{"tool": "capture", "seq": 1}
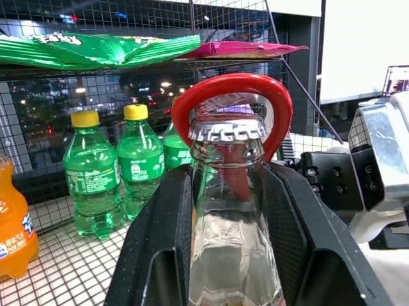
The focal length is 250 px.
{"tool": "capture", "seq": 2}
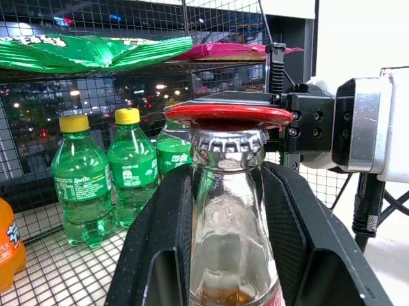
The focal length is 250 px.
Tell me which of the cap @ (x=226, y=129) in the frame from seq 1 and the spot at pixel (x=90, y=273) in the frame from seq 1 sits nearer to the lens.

Should be the cap @ (x=226, y=129) in the frame from seq 1.

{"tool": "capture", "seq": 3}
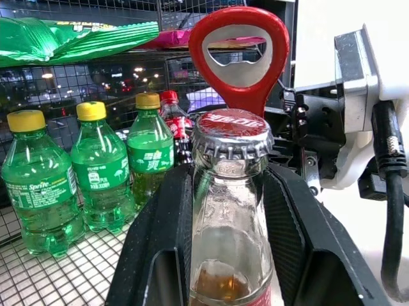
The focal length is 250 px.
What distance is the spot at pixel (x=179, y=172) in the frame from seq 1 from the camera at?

10.0 centimeters.

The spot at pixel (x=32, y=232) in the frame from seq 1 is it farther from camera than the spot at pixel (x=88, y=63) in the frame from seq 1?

yes

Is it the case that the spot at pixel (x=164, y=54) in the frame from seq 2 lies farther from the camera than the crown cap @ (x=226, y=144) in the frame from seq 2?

yes

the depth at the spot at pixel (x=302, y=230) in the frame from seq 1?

Approximately 6.4 centimeters.

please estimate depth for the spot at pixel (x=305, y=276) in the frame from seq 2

Somewhere near 6.5 centimeters.

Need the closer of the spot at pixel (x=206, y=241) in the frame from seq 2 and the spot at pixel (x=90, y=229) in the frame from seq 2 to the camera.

The spot at pixel (x=206, y=241) in the frame from seq 2 is nearer the lens.

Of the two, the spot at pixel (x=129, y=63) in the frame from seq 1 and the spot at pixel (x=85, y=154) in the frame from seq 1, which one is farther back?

The spot at pixel (x=85, y=154) in the frame from seq 1 is further away.

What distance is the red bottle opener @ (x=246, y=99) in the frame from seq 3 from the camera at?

It's 12.1 centimeters away.

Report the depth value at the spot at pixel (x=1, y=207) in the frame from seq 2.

24.4 centimeters.

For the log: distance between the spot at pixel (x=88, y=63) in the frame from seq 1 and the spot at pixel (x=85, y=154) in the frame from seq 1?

Just about 15.5 centimeters.

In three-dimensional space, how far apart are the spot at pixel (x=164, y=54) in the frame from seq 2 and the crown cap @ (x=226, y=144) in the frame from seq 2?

Around 14.1 centimeters, point to point.

